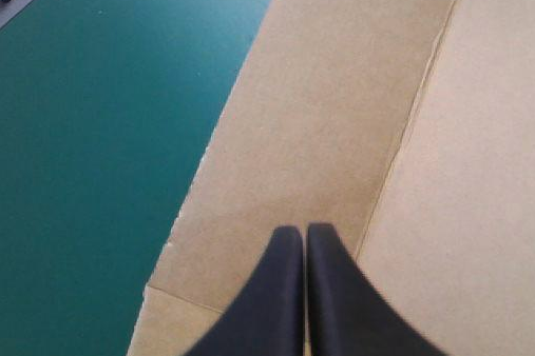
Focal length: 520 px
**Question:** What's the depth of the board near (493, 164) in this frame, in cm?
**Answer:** 27.4

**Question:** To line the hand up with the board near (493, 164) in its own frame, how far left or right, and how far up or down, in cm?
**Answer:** 10.2 right, 4.4 down

